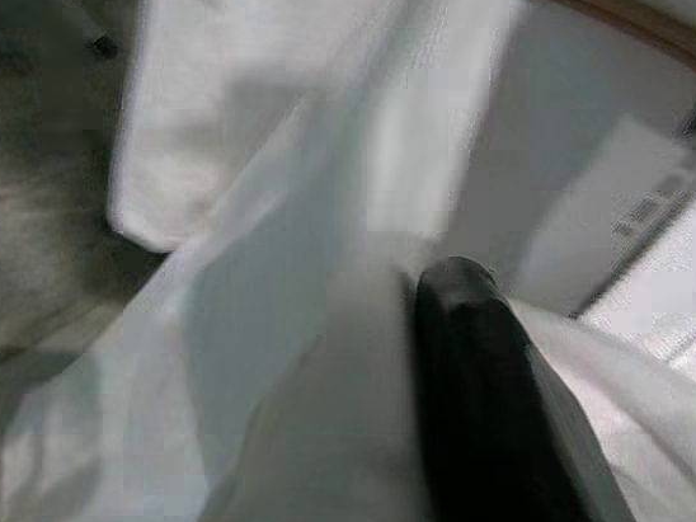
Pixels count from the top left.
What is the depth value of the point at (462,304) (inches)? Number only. 2.7
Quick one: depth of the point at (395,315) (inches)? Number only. 2.9
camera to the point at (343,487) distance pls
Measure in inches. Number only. 2.5
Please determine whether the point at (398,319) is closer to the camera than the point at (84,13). yes
